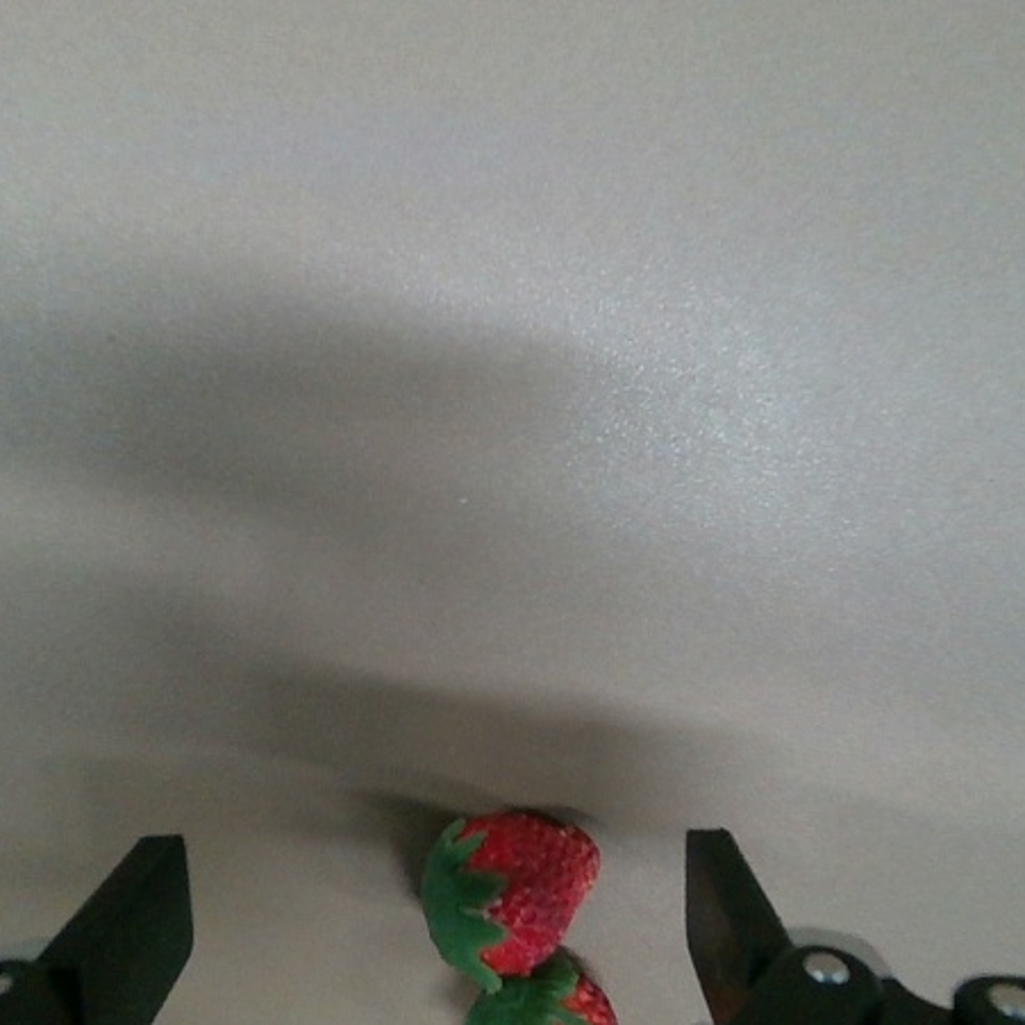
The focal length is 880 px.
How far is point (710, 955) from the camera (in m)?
0.137
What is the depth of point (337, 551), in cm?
18.0
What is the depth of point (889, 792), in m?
0.192
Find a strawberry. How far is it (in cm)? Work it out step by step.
Pixel: (510, 873)
Edges: (457, 966), (541, 815)
Size in pixels = √((541 - 457)² + (966 - 815)²) = 173 px
Physical size ≈ 3.4 cm
Distance = focal length × physical size / size in pixels = 880 × 3.4 / 173 = 17.3 cm
